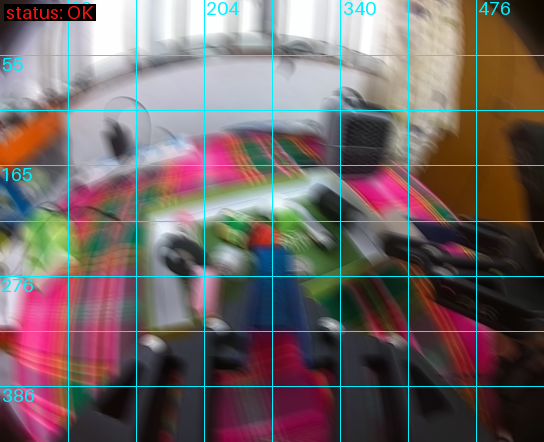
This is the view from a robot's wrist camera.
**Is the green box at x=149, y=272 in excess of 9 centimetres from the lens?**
yes

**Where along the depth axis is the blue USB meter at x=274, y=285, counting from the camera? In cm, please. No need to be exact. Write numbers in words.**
eleven centimetres

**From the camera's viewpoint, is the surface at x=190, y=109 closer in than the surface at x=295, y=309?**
no

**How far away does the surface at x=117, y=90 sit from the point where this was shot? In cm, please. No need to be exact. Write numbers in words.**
thirty-five centimetres

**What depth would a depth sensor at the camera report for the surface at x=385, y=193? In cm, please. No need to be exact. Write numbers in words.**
thirty-one centimetres

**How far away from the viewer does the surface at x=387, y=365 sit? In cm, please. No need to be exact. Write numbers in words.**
five centimetres

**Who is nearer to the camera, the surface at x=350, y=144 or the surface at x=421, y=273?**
the surface at x=421, y=273

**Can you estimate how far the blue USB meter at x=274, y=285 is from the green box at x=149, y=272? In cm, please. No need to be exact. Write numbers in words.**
twelve centimetres

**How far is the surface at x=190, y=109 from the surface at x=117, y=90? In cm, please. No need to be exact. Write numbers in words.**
twenty-three centimetres

